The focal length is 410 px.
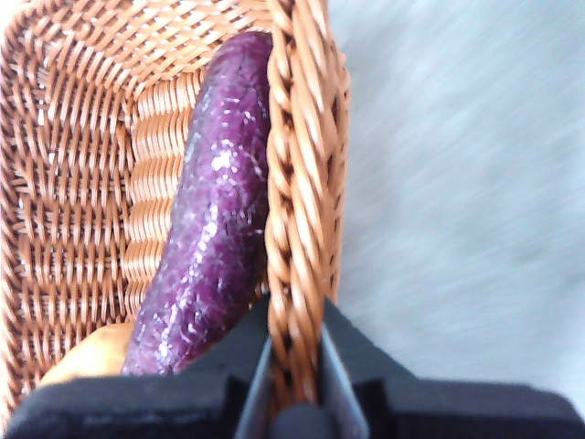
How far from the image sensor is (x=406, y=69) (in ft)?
0.828

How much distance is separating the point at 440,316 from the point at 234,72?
6.36 inches

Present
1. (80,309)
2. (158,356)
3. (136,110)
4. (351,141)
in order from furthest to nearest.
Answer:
(351,141) → (136,110) → (80,309) → (158,356)

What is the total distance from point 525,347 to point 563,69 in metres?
0.138

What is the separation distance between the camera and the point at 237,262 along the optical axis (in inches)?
4.66

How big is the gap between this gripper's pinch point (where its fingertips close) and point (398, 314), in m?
0.121

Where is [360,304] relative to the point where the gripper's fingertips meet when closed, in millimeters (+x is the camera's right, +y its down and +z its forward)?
(35, 21, 119)

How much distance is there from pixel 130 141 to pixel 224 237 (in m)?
0.148

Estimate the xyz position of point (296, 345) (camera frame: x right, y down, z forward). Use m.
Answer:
(-0.001, 0.030, 0.097)

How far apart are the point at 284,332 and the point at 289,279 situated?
0.041 feet

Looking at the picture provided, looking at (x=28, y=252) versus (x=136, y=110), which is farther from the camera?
(x=136, y=110)

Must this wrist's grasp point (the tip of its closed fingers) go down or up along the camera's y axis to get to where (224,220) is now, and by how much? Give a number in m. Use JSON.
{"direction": "up", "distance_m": 0.029}

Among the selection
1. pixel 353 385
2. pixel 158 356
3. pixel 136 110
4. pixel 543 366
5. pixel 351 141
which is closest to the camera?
pixel 353 385

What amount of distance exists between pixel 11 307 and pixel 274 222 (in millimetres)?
160

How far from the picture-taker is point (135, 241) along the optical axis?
0.224 m

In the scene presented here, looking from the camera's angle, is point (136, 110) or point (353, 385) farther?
point (136, 110)

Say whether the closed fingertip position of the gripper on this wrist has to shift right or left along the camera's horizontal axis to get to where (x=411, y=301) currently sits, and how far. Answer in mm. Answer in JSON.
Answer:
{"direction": "right", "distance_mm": 60}

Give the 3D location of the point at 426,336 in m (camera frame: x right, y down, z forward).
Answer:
(0.067, 0.063, 0.219)

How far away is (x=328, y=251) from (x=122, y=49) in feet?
0.556

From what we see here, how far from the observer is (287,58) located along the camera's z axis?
100 millimetres

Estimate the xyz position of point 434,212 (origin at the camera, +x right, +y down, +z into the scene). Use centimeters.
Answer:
(7.4, -0.3, 22.8)

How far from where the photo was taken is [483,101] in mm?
224

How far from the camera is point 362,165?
25.7 centimetres

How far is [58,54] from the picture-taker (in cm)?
20.6

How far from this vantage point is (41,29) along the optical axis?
197 millimetres

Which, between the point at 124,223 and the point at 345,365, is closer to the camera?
the point at 345,365

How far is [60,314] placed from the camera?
204 mm
